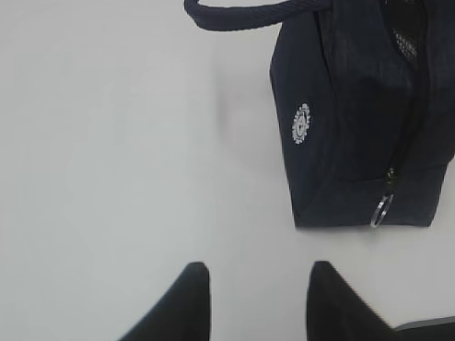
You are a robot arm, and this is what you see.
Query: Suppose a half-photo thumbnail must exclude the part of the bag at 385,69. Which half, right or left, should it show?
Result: Left.
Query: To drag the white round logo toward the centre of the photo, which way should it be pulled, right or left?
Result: Left.
